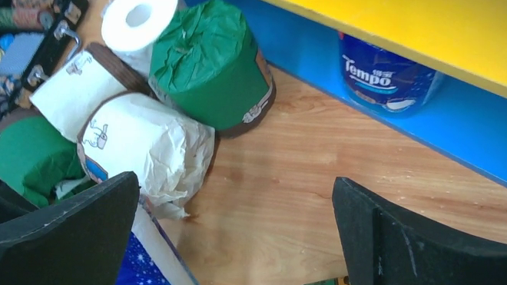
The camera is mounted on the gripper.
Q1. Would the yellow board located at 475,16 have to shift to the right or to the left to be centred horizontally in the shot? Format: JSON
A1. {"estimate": "left"}

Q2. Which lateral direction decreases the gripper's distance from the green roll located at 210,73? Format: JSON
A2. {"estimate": "left"}

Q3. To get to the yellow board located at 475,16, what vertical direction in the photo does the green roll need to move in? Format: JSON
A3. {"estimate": "up"}

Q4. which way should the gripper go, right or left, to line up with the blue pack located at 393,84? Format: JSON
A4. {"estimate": "right"}

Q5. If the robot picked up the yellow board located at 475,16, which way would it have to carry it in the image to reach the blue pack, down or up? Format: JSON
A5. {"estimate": "down"}

